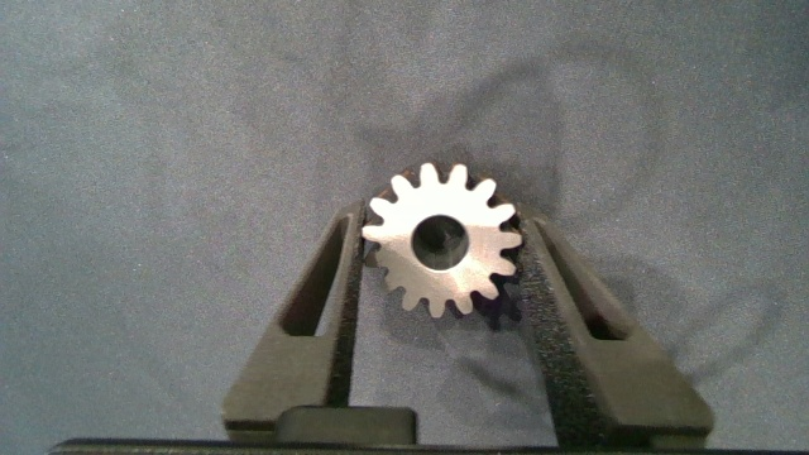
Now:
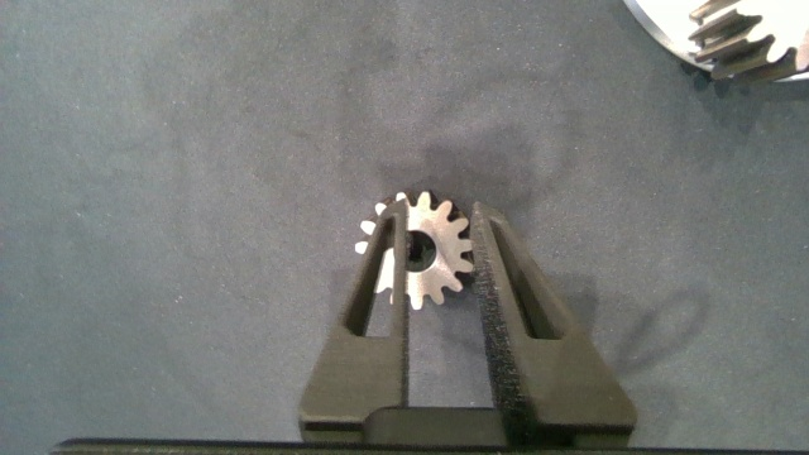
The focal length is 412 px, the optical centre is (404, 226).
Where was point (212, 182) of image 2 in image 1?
[176, 119]
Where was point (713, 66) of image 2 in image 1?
out of view
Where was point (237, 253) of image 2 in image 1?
[207, 212]
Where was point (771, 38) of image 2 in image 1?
out of view
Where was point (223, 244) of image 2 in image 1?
[189, 200]
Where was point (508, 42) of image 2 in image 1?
out of view
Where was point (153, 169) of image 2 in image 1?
[99, 101]
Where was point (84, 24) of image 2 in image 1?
out of view
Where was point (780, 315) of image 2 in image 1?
out of view
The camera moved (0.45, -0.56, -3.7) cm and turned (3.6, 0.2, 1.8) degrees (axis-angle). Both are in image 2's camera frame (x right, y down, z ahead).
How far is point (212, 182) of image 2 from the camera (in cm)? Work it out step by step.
Match in image 1: (176, 119)
Lens distortion: small
Corrected for the turn = (176, 119) rotated by (-3.6, -0.2, -1.8) degrees = (174, 153)
Parallax in x = 174 - 212 = -38 px
Pixels from centre = 174 - 404 = -230 px
Depth = (focal length * move right - pixels from centre * move ahead) / parallax = (412 * 0.45 - (-230) * (-3.7)) / (-38) = (185.4 - 851) / (-38) = -665.6 / (-38) = 17.5 cm
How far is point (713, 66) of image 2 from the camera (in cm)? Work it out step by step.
Match in image 1: out of view, so can't triangulate
Estimated depth ≈ 14.7 cm
